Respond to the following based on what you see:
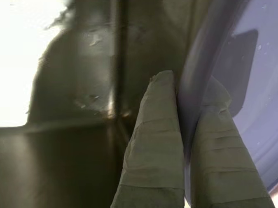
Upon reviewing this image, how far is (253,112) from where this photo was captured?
0.193 m

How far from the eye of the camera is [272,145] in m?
0.204

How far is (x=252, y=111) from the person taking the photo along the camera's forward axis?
7.56 inches

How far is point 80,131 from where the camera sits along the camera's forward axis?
1.373 feet

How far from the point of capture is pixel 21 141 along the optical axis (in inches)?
15.45

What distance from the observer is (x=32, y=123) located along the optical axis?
1.345ft

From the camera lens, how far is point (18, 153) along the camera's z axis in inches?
14.91

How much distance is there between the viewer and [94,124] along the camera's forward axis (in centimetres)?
43.2
